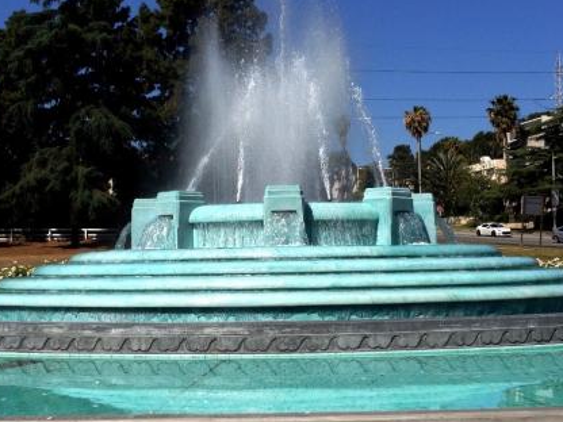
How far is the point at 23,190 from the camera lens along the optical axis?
57838mm

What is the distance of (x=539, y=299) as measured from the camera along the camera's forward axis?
45.0 feet

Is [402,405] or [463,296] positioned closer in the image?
[402,405]

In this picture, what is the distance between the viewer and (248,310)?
12656 mm

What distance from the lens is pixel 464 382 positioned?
10138 millimetres

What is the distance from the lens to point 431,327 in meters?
11.7

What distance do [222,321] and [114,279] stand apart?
2711mm

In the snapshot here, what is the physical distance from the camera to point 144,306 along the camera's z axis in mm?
12863

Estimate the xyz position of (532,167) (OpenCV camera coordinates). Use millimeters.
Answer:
(21213, -3718, 80043)

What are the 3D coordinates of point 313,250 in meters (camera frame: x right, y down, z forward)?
(0.47, 0.59, 14.03)

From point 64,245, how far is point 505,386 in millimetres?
52051

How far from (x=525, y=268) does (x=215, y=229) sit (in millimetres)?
5470

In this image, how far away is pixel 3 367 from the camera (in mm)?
11366

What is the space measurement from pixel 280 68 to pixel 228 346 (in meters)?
15.3

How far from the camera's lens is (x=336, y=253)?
1405cm

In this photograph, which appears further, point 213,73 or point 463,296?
point 213,73

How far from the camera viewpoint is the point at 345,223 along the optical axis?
54.2ft

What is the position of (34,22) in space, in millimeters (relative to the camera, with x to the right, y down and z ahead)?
(-15921, -12166, 60417)

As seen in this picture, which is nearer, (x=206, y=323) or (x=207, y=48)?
(x=206, y=323)

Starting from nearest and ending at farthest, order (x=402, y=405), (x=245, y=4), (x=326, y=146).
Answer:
(x=402, y=405)
(x=326, y=146)
(x=245, y=4)

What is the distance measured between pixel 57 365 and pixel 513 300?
6.37 m

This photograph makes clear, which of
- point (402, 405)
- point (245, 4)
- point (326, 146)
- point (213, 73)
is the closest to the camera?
point (402, 405)

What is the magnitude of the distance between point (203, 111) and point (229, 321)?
49470mm
